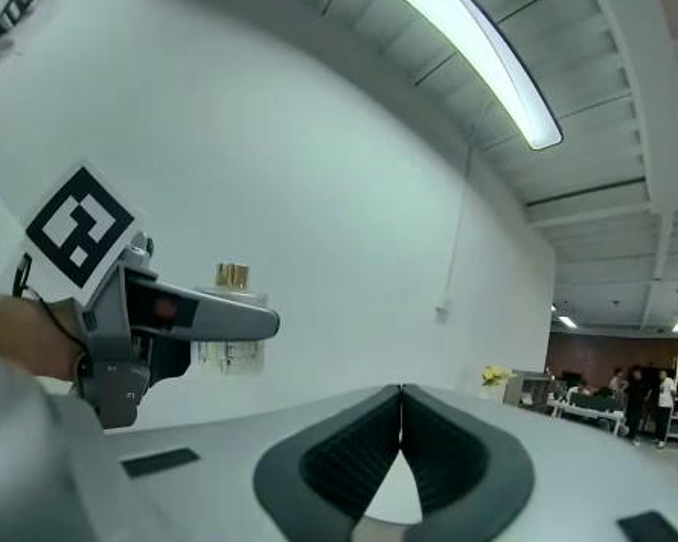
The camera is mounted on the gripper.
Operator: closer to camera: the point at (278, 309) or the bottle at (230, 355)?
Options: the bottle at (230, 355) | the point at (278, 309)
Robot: the bottle at (230, 355)
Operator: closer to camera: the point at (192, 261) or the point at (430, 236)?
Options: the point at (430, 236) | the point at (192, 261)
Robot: the point at (192, 261)
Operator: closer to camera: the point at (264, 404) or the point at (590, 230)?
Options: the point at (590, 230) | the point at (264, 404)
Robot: the point at (264, 404)
